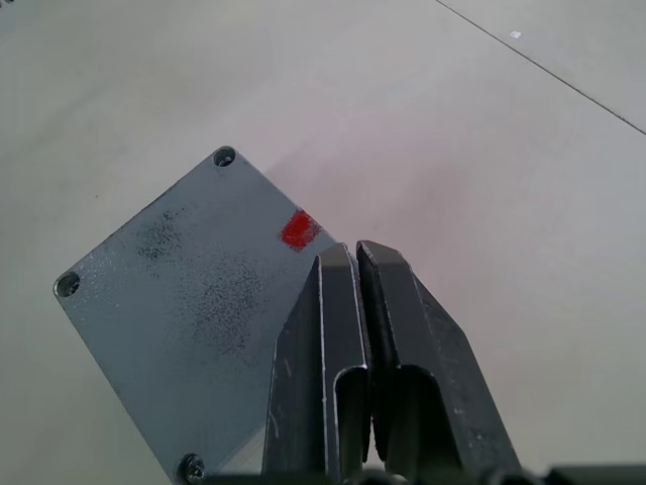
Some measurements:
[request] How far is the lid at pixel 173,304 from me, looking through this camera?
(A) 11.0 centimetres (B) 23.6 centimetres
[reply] A
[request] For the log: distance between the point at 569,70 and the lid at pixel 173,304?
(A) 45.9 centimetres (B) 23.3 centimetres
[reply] B
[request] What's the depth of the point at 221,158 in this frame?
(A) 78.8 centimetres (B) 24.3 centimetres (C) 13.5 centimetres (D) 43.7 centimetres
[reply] C
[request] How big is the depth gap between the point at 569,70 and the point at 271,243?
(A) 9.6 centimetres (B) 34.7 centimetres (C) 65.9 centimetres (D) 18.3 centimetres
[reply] A
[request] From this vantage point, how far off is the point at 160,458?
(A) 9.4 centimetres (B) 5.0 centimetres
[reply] A
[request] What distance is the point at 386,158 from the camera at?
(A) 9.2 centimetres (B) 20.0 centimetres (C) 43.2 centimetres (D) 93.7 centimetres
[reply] B
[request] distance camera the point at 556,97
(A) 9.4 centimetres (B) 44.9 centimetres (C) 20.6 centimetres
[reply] C
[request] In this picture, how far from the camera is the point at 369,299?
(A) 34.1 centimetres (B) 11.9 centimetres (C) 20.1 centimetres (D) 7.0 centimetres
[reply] D
